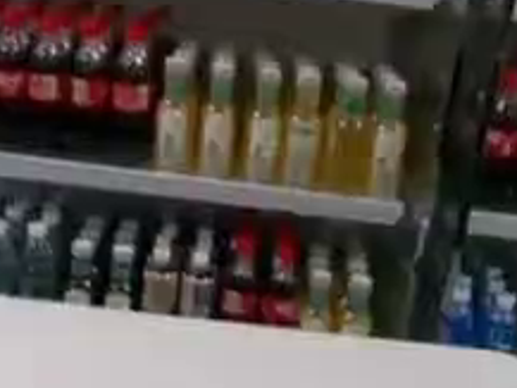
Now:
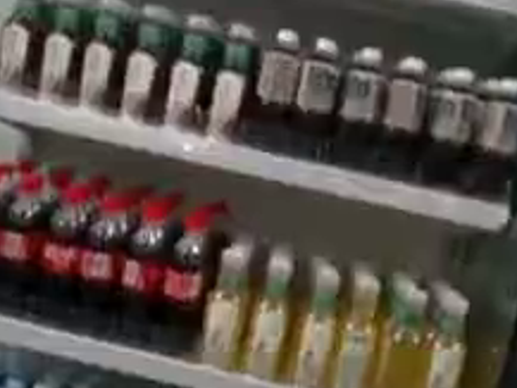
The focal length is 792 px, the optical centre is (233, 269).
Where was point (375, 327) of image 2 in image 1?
[320, 117]
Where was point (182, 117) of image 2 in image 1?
out of view
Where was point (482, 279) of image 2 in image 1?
[424, 58]
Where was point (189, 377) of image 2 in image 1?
[150, 184]
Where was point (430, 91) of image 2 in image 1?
out of view
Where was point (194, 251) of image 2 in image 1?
[137, 62]
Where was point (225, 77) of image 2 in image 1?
out of view
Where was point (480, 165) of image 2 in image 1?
out of view
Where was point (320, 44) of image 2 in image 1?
out of view
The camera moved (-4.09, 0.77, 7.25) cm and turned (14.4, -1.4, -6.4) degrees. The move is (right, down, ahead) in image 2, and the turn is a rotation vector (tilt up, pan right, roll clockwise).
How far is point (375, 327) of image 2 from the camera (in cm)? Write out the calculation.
Match in image 1: (320, 117)
Lens distortion: small
With the camera's turn undone = (320, 117) rotated by (-14.4, 1.4, 6.4) degrees = (343, 329)
Disparity in x = 343 - 375 = -32 px
Pixels from centre = 343 - 233 = 110 px
Depth = (focal length * move right - pixels from centre * move ahead) / disparity = (792 * (-4.09) - 110 * 7.25) / (-32) = (-3239.28 - 797.5) / (-32) = -4036.78 / (-32) = 126.1 cm
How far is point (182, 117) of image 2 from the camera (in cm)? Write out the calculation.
Match in image 1: out of view, so can't triangulate
Depth by eye: about 129.3 cm
